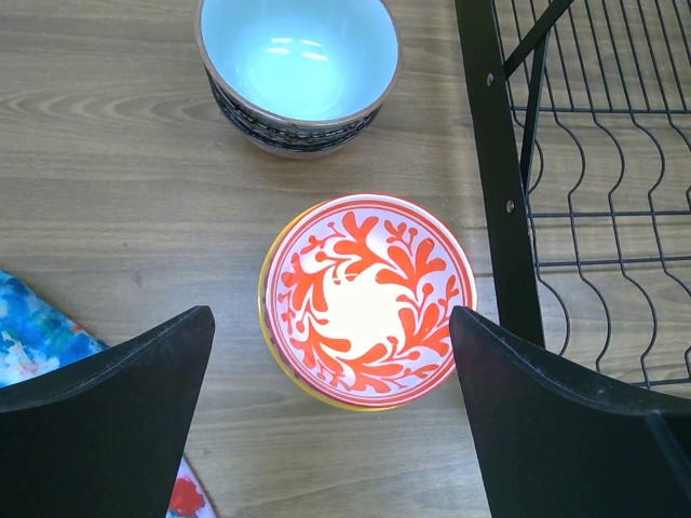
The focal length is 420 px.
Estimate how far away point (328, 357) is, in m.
0.246
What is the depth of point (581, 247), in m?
0.340
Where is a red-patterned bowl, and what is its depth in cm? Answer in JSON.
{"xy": [366, 298], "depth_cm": 27.0}
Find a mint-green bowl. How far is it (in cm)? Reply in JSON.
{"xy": [296, 59], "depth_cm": 27.4}
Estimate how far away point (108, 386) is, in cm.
8.7
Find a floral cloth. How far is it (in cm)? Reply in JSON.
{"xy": [43, 335], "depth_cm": 24.8}
